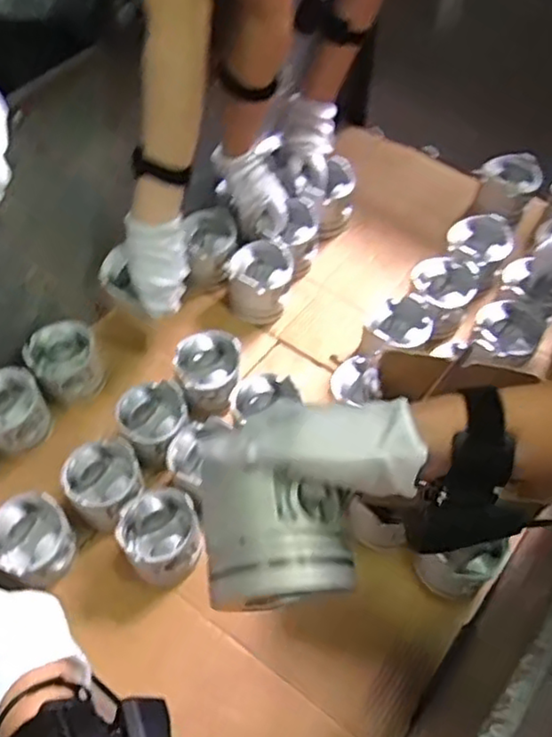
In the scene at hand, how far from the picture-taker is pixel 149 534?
802 mm

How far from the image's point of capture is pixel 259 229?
40.85 inches

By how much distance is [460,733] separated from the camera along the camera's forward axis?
1.925ft

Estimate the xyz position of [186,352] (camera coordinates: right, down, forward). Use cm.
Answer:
(-12.4, -1.4, 91.8)

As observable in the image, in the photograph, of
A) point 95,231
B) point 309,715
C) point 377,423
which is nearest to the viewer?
point 377,423

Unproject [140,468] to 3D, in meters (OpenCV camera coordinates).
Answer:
(-0.172, 0.133, 0.831)

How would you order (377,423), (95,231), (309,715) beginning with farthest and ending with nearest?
(95,231) > (309,715) > (377,423)

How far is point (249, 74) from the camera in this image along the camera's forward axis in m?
0.905

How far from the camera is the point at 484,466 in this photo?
0.387m

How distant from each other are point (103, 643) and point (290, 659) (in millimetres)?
220

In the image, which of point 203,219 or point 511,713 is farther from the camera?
point 203,219

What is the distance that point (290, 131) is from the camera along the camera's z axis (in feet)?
3.597

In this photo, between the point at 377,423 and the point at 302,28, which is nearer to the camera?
the point at 377,423

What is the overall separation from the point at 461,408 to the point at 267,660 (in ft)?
1.606

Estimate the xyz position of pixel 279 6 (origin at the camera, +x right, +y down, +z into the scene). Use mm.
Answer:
(4, -438, 857)

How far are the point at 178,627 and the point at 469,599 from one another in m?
0.346

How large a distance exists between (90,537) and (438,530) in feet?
1.818

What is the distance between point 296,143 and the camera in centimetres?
108.8

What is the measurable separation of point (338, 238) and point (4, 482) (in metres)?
0.626

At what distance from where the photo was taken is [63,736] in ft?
1.027

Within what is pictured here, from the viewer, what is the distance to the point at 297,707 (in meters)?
0.711

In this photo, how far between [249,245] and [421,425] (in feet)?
2.150
